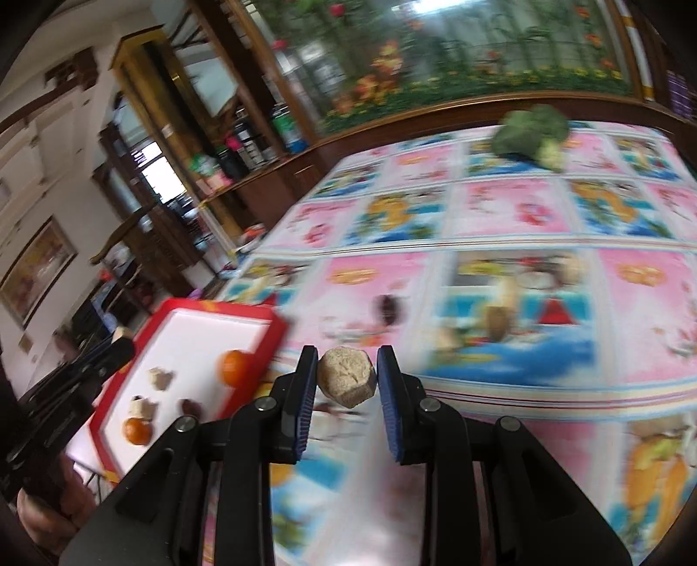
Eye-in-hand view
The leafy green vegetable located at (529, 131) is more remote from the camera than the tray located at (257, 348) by 0.033 m.
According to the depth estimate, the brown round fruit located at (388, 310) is 0.199 m from the camera.
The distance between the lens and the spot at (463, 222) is 0.253 m.
